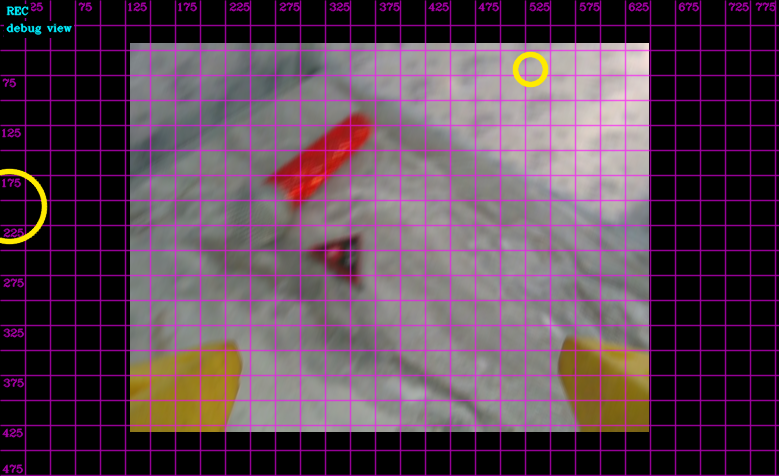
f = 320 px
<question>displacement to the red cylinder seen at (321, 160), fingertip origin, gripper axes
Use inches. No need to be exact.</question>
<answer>Left: 3 inches, up: 0 inches and forward: 11 inches</answer>
